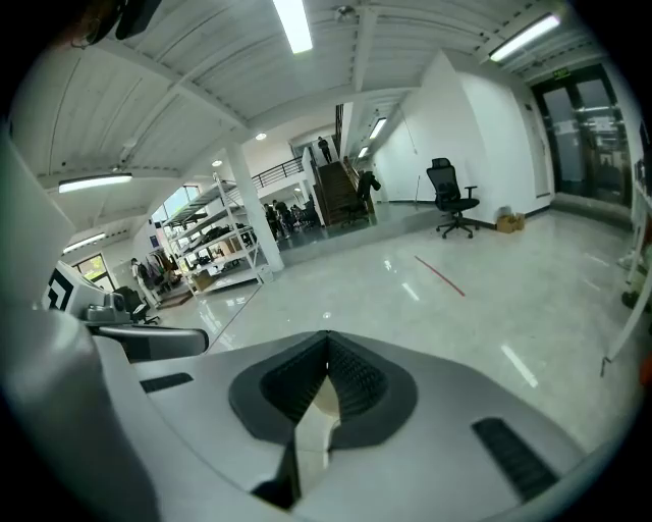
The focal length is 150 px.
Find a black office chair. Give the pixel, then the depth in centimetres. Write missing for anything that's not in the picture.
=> (451, 198), 190cm
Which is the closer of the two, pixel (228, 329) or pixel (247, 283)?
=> pixel (228, 329)
